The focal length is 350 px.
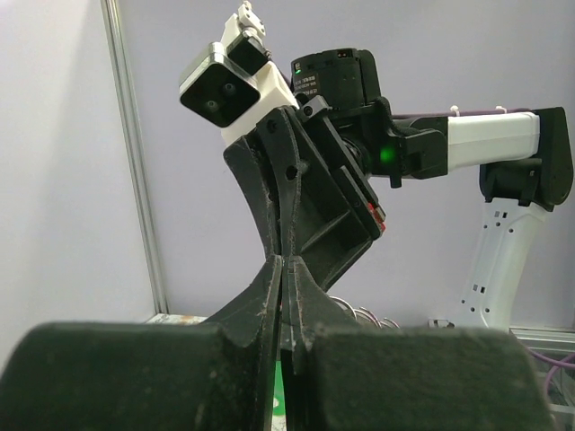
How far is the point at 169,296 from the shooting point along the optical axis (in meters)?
1.015

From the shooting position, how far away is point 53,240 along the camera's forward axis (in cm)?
71.6

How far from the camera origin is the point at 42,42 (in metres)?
0.700

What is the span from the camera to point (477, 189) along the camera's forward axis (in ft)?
2.391

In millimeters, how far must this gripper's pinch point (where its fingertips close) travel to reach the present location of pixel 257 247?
757

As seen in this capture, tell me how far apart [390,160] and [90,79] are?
799 millimetres

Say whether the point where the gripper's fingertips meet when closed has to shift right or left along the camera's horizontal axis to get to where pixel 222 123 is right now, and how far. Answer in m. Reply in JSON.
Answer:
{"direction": "left", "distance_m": 0.044}

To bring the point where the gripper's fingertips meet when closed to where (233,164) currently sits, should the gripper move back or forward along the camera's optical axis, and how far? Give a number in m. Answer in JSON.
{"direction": "forward", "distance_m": 0.073}

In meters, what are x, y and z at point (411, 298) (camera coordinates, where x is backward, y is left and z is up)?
(-0.819, -0.285, -0.184)

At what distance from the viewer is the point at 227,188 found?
88.7 centimetres

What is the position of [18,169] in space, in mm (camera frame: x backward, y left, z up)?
(-652, 512, 96)

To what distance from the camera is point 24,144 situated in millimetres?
663

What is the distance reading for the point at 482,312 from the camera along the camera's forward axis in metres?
0.460

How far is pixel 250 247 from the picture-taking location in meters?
0.906

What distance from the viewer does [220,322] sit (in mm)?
77

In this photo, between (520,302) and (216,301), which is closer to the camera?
(520,302)

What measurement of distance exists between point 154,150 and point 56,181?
10.22 inches

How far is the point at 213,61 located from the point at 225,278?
78.9 cm

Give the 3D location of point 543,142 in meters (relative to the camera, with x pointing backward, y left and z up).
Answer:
(-0.423, -0.311, 0.096)

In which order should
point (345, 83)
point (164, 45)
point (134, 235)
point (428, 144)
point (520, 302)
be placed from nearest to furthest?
1. point (345, 83)
2. point (428, 144)
3. point (520, 302)
4. point (164, 45)
5. point (134, 235)

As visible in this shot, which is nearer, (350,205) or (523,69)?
(350,205)

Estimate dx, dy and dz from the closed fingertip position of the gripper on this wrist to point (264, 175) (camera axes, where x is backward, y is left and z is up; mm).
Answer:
(-61, 11, 45)

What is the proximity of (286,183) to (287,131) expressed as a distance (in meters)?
0.031

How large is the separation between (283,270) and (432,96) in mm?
716

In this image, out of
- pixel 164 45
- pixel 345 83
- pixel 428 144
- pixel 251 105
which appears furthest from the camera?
pixel 164 45

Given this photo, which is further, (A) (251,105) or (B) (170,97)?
(B) (170,97)

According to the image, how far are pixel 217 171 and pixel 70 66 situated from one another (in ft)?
1.275
